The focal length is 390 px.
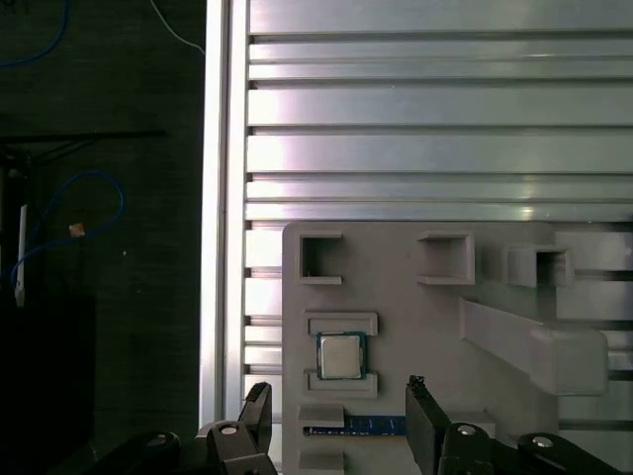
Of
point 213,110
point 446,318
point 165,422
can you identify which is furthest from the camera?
point 165,422

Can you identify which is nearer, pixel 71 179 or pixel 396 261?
pixel 396 261

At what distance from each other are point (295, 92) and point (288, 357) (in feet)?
0.723

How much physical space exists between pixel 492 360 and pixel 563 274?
0.283 ft

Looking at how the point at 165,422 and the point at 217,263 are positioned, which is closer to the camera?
the point at 217,263

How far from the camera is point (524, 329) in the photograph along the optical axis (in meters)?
0.198

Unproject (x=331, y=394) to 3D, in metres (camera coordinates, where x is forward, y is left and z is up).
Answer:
(0.303, -0.012, -0.118)

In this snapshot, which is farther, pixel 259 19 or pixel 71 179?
pixel 71 179

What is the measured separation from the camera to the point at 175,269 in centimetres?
119.1

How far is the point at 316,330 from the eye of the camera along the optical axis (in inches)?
12.05

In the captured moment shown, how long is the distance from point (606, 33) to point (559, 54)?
41 millimetres

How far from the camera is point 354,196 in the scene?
0.326m

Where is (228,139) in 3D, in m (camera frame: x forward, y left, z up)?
(0.335, 0.076, 0.089)

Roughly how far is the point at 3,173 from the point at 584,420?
143.0cm

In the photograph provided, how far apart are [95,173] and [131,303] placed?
1.392 feet

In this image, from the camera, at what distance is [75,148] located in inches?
45.89

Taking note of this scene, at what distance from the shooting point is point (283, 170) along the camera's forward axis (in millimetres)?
329

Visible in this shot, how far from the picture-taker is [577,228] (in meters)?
0.316

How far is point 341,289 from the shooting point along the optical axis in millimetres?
315

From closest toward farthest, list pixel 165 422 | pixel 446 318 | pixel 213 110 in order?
pixel 446 318 < pixel 213 110 < pixel 165 422

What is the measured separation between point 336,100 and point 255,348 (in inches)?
8.60

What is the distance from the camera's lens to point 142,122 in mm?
1220

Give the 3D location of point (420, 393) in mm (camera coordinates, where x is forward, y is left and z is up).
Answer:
(135, -36, -52)
